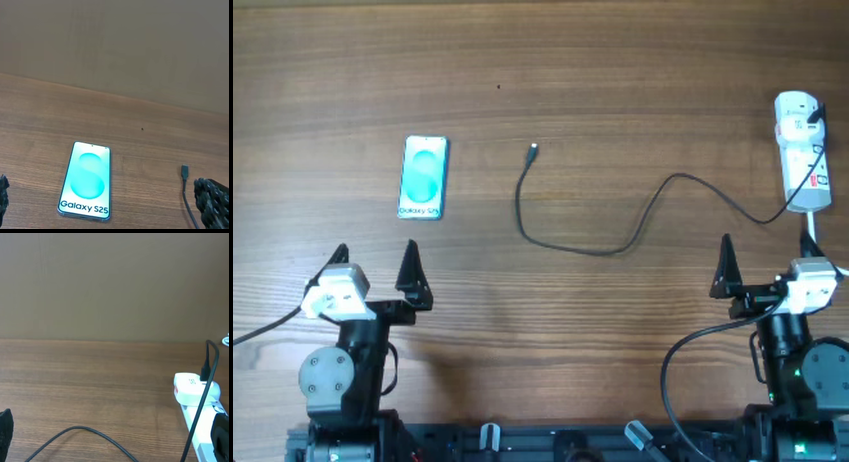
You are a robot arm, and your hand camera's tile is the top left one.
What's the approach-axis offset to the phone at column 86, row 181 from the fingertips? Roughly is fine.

6 inches ahead.

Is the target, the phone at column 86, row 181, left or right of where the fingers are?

Looks like left.

